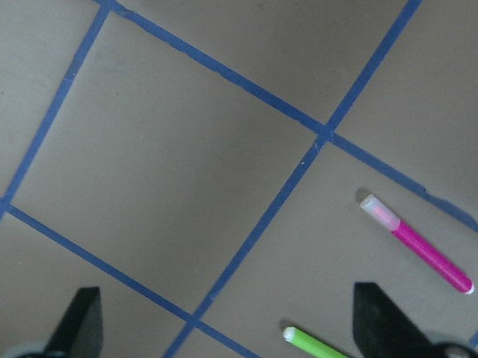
The lateral move that lines the hand up with the pink pen is 0.15 m to the right.
To be level with the pink pen, the gripper must still advance 0.22 m.
